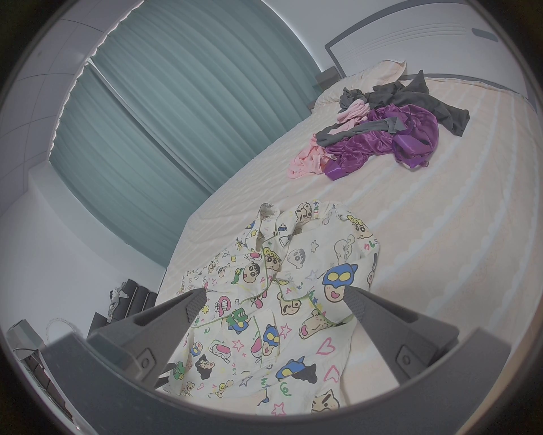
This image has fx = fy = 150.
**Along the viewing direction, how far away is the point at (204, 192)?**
157.0 centimeters.

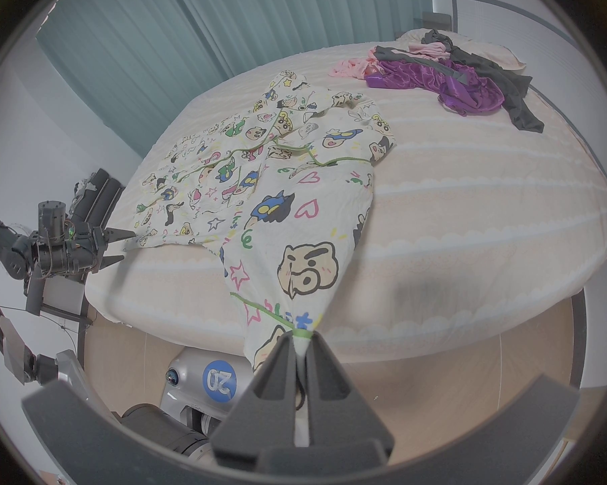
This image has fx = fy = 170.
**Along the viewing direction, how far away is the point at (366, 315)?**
14.6 centimeters.

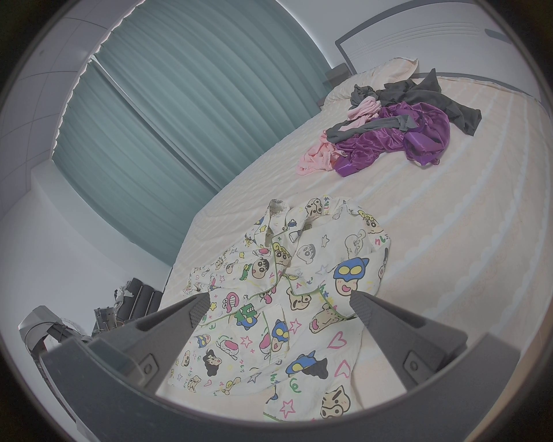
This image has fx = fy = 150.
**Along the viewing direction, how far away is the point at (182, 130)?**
115.9 centimeters.

